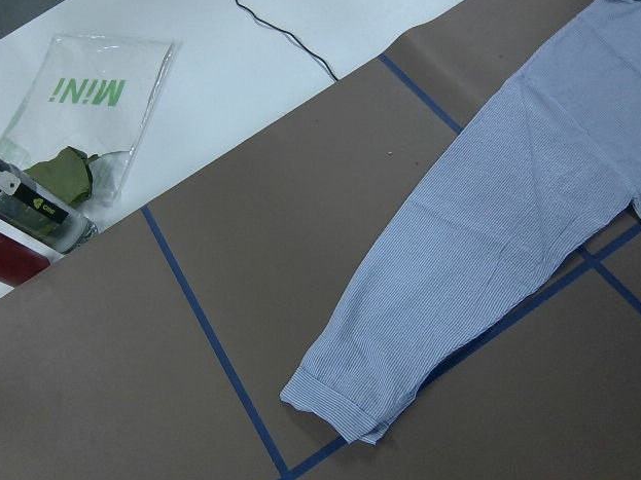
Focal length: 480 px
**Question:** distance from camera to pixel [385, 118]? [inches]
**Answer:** ~25.6 inches

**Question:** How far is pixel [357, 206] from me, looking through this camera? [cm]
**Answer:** ~60.4 centimetres

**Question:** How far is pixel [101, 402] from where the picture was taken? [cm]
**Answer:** ~55.9 centimetres

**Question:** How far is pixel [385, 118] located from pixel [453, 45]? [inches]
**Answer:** ~6.0 inches

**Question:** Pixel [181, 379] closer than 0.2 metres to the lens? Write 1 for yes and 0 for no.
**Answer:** 0

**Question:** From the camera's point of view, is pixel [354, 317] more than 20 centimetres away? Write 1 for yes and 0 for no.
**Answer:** 1

